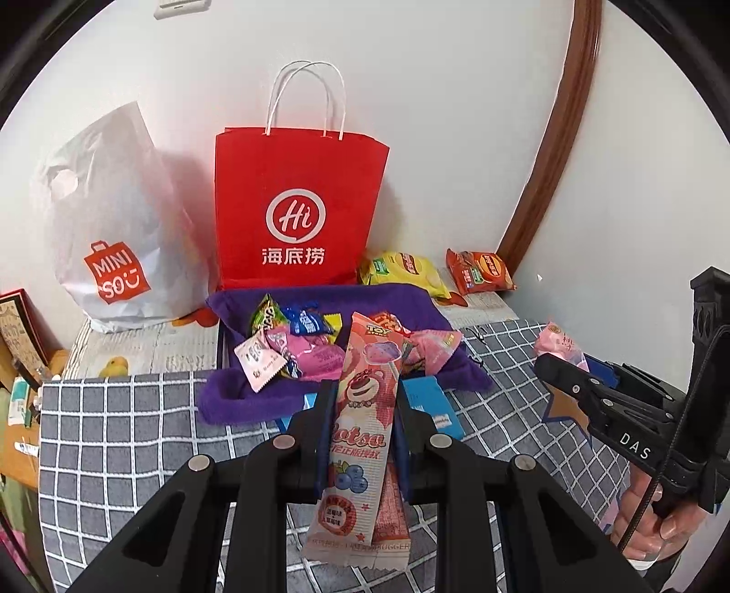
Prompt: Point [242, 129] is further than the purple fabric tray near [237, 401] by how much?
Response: ~0.059m.

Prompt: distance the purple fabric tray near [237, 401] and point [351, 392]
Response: ~0.209m.

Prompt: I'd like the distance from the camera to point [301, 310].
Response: ~0.332m.

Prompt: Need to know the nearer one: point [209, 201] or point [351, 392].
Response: Point [351, 392].

